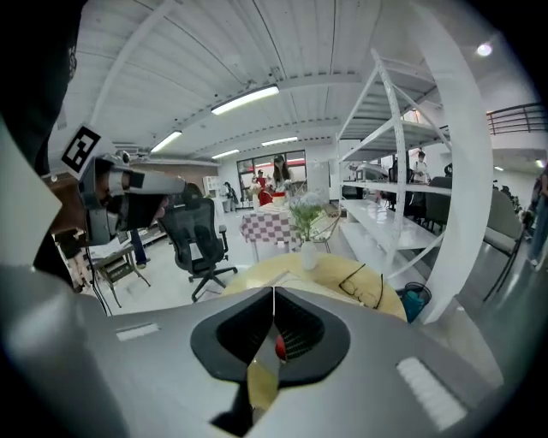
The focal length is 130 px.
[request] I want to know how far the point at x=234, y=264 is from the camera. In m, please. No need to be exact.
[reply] From the lens, the point at x=234, y=264 is about 1.9 metres away.
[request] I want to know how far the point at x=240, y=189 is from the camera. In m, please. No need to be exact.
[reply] From the lens, the point at x=240, y=189 is about 4.9 metres away.
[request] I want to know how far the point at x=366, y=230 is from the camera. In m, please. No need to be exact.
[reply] From the lens, the point at x=366, y=230 is about 2.0 metres away.
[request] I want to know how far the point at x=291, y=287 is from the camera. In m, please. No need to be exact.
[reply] From the lens, the point at x=291, y=287 is about 0.3 metres away.
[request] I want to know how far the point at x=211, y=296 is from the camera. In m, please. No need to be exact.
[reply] From the lens, the point at x=211, y=296 is about 1.2 metres away.
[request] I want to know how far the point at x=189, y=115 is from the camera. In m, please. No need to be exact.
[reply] From the lens, the point at x=189, y=115 is about 2.0 metres away.
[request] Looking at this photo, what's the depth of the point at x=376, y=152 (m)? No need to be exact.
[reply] Seen from the camera, the point at x=376, y=152 lies at a depth of 1.3 metres.
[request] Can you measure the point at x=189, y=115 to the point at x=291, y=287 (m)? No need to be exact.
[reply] The point at x=189, y=115 and the point at x=291, y=287 are 3.5 metres apart.
